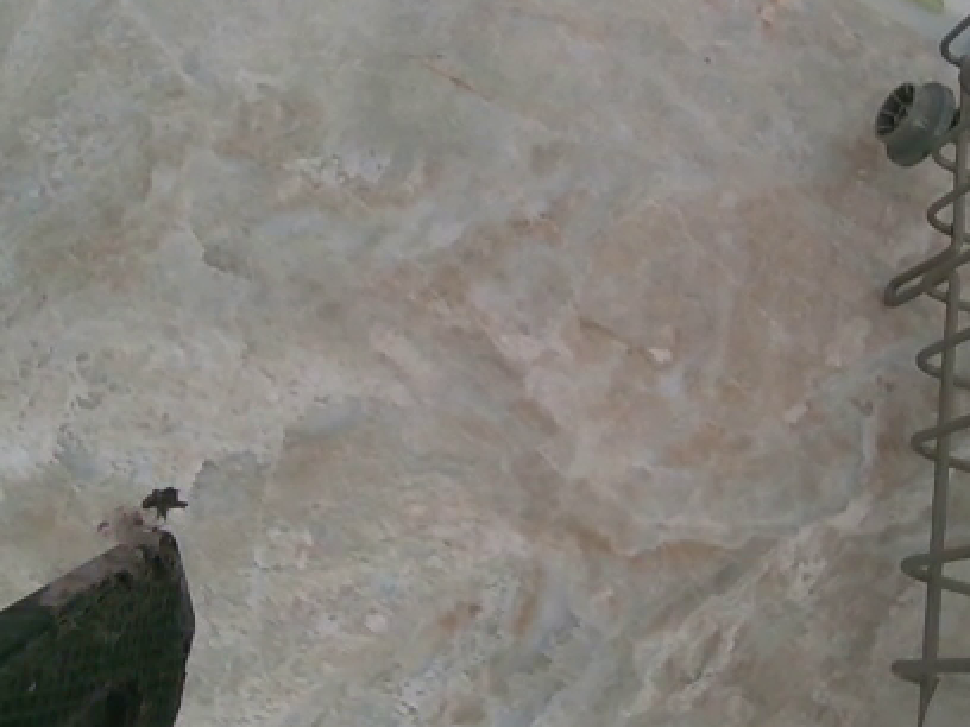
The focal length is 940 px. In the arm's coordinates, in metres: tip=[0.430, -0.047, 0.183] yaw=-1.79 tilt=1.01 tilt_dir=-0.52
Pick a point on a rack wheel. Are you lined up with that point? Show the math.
Rack wheel: at (916, 117)
Going straight down, the gripper lands at: (348, 669)
Gap right in the picture ≈ 0.187 m
Gap up in the picture ≈ 0.200 m
Picture right, in the arm's axes = (cos(yaw), sin(yaw)) = (cos(-1.79), sin(-1.79)) = (-0.217, -0.976)
Picture up, in the arm's axes = (-sin(yaw), cos(yaw)) = (0.976, -0.217)
Move = gap right × picture right + gap up × picture up = 0.187 × (-0.217, -0.976) + 0.200 × (0.976, -0.217) = (0.155, -0.226) m
Goal = tip + move = (0.430, -0.047) + (0.155, -0.226) = (0.585, -0.273) m
Distance to move = √(0.155² + (-0.226)²) = 0.274 m
Lined up (within 0.02 m)? 0.274 ≥ 0.02, so no
